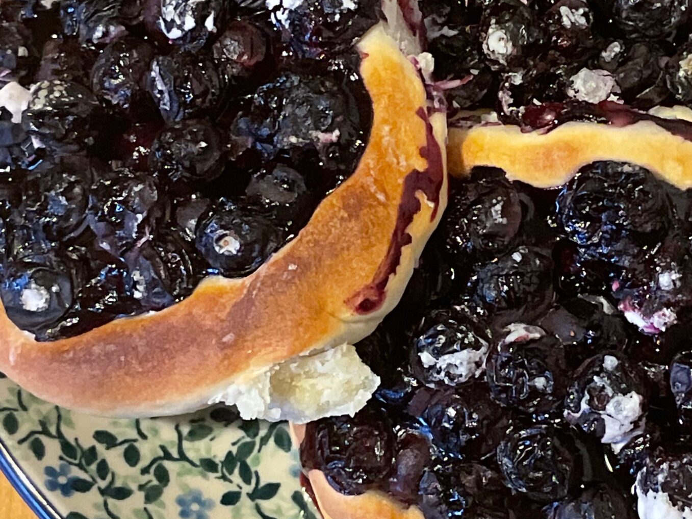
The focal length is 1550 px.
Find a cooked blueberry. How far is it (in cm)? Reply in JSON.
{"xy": [308, 118], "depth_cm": 26.3}
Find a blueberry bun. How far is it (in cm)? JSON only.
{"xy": [612, 386], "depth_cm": 26.8}
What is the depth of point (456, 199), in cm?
28.4
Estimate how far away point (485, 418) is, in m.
0.275
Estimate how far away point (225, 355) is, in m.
0.270
